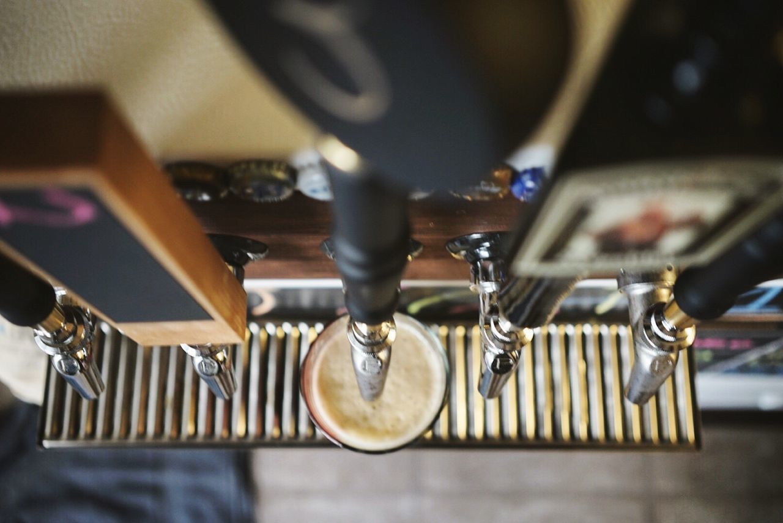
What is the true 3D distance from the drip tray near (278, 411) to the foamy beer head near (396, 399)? roughly 11.0 cm
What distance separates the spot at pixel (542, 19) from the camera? roughly 23.8 cm
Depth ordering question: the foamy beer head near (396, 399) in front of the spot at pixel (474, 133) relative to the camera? no
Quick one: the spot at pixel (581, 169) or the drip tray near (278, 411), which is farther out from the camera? the drip tray near (278, 411)
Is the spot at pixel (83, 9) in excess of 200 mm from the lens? yes
